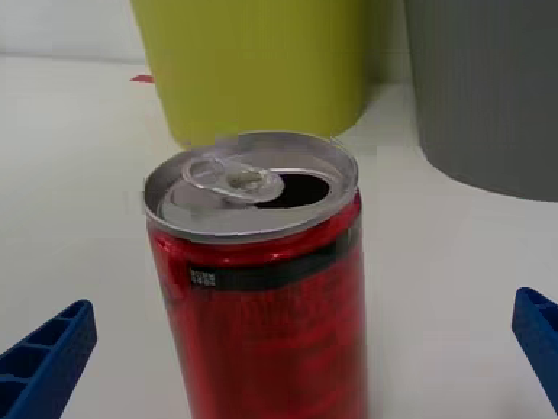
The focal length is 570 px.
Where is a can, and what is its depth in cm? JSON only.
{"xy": [260, 329], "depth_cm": 12.7}
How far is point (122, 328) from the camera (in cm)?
24.7
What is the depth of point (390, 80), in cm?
51.8
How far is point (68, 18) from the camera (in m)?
0.662
